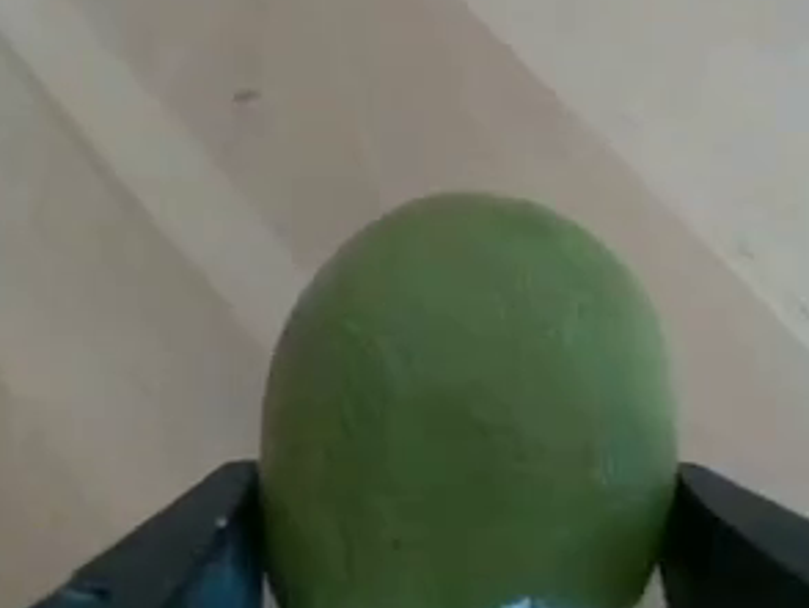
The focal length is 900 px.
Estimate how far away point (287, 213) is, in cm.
13.6
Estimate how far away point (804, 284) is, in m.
0.130
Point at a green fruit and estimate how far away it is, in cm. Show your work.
Position in the image: (469, 400)
Opposite edges: (262, 475), (672, 475)
Span in the image = 672 - 262 = 410 px
True span: about 4.3 cm
Depth = focal length * true span / span in the image = 900 * 4.3 / 410 = 9.4 cm
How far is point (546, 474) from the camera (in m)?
0.087
